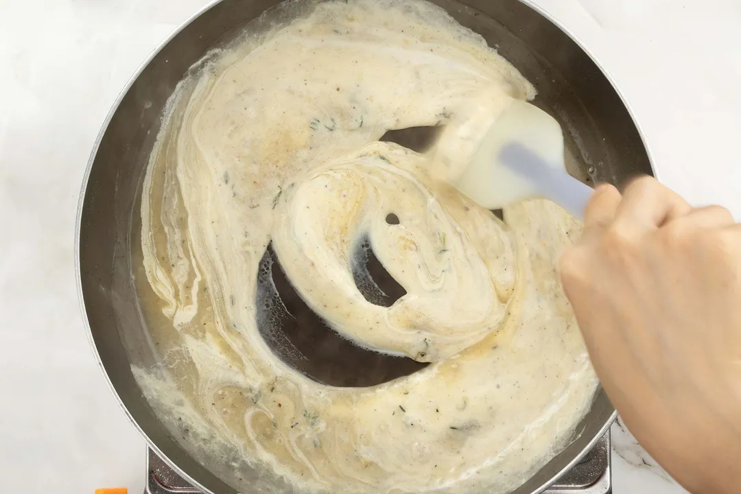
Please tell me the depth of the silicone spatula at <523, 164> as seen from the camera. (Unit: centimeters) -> 31.2
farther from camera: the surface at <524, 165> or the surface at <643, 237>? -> surface at <524, 165>
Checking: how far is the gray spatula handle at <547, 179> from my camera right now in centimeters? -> 30.1
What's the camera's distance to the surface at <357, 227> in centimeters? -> 37.7
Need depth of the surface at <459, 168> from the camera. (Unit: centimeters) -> 34.0
